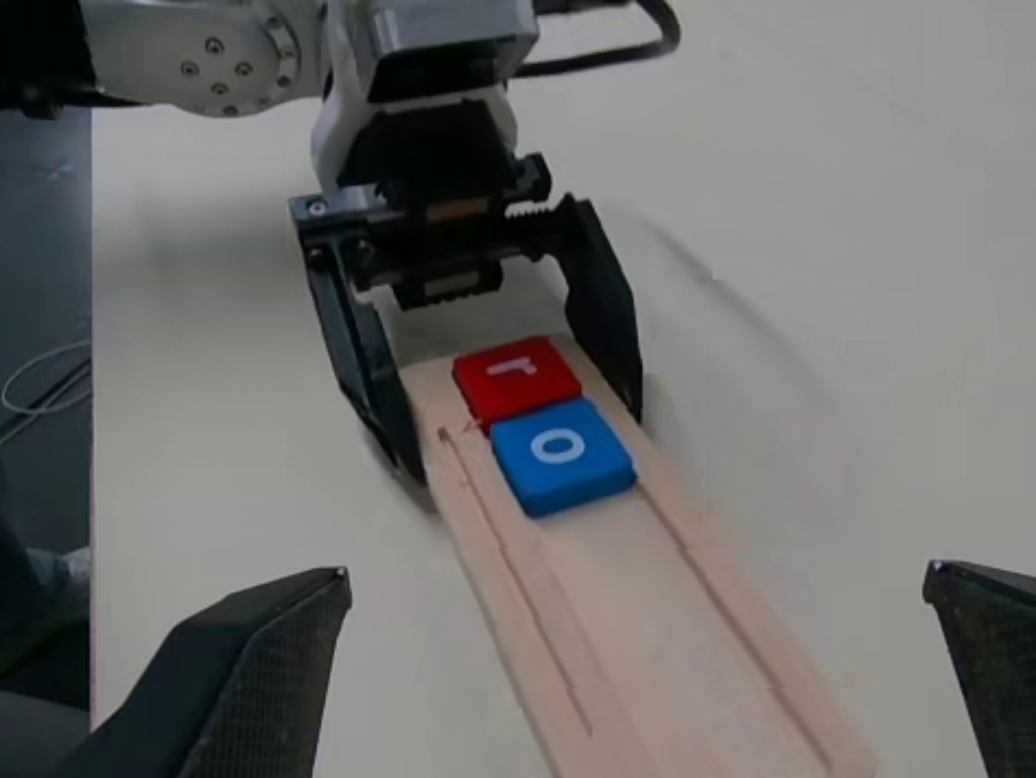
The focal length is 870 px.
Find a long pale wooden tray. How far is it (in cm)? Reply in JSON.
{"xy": [693, 737], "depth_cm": 18.8}
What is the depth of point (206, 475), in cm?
24.8
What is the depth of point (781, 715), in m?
0.191
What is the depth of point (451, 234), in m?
0.264
